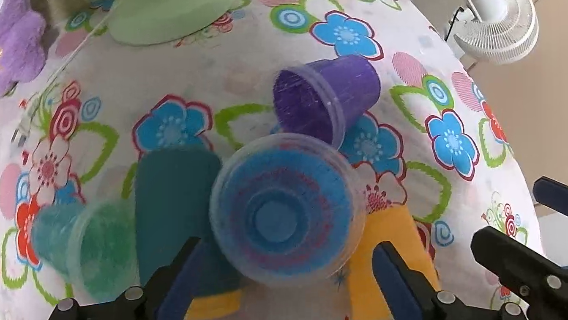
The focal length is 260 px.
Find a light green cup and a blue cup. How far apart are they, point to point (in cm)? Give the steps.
Light green cup: at (86, 249), depth: about 13.4 cm
Blue cup: at (280, 211), depth: about 12.8 cm
Gap across the image: about 14.0 cm
Depth gap = 13.4 - 12.8 = 0.6 cm
Straight-line distance = sqrt(gap across the image^2 + depth gap^2) = sqrt(14.0^2 + 0.6^2) = 14.0 cm
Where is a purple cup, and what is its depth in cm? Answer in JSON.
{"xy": [327, 96], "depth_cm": 15.3}
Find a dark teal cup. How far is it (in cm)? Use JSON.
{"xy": [170, 198], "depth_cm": 14.3}
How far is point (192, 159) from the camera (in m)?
0.156
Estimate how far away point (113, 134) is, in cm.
20.0
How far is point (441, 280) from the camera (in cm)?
20.0
